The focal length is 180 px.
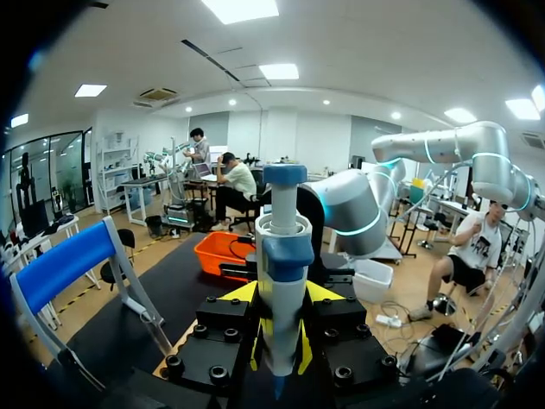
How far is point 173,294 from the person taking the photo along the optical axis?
16.85 inches

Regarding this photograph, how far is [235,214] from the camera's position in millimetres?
3373

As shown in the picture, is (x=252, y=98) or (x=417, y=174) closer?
(x=252, y=98)

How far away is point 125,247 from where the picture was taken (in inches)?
74.42

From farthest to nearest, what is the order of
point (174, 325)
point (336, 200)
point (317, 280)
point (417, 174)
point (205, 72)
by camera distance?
1. point (417, 174)
2. point (205, 72)
3. point (174, 325)
4. point (336, 200)
5. point (317, 280)

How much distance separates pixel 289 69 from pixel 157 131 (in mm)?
4329

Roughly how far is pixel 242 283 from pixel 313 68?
10.247ft

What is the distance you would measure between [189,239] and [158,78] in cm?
325.8

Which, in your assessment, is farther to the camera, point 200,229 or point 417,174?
point 417,174

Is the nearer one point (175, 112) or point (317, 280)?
point (317, 280)

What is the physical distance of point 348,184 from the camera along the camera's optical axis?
0.931 ft

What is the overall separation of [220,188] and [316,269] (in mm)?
2500

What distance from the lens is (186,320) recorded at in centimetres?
35.0

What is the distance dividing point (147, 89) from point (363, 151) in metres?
5.680

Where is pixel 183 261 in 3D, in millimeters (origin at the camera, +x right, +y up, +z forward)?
(-331, -205, 600)

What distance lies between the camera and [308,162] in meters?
5.103

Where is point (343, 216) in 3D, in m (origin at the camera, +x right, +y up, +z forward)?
(0.119, -0.019, 0.292)

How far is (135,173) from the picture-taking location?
3.959m

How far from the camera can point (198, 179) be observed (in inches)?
97.59

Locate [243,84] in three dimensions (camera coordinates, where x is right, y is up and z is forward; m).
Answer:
(-0.625, 2.498, 3.168)

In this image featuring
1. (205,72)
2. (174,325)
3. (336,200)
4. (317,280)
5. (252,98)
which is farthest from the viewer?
(252,98)

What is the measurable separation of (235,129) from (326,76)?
3545 mm

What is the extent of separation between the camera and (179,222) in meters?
2.524
